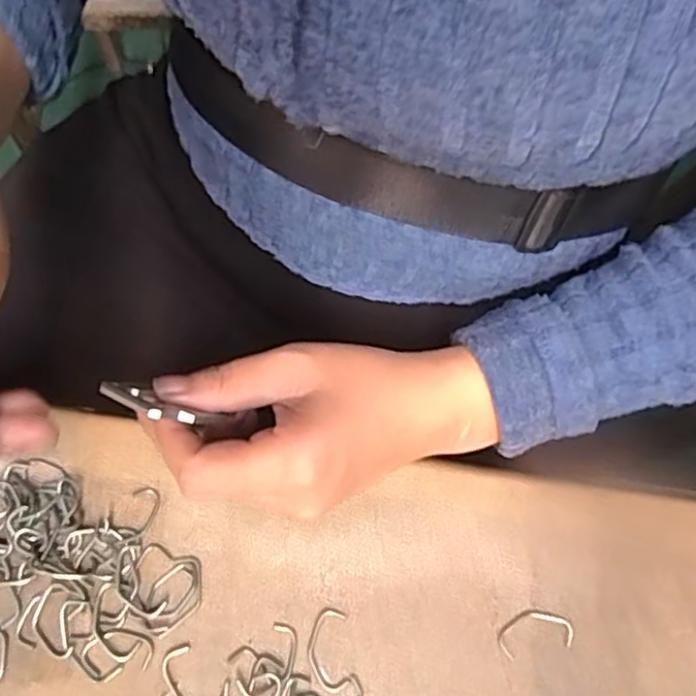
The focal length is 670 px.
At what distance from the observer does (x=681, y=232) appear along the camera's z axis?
0.296 m

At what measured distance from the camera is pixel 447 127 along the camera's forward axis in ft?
0.659

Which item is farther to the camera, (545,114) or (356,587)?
(356,587)

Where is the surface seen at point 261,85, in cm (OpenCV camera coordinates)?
(-2.9, -8.2, 22.3)

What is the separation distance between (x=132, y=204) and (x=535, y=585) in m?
0.286

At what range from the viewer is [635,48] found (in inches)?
6.77

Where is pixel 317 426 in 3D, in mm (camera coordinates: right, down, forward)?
(-12, 29, 241)

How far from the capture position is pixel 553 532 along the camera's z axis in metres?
0.300

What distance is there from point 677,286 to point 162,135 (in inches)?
10.88

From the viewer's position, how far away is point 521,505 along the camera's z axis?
30.3 centimetres

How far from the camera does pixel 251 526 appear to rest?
294 mm

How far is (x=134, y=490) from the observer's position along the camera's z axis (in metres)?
0.293

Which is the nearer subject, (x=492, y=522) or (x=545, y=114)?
(x=545, y=114)

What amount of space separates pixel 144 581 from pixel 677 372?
0.240 metres

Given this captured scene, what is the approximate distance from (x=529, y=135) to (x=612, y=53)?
2.8 centimetres

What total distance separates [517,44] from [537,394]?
13.7 cm

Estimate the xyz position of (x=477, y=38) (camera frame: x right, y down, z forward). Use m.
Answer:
(0.030, -0.074, 0.177)

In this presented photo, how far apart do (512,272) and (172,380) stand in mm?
163

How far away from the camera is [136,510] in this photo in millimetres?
291

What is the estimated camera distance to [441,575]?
0.293 meters
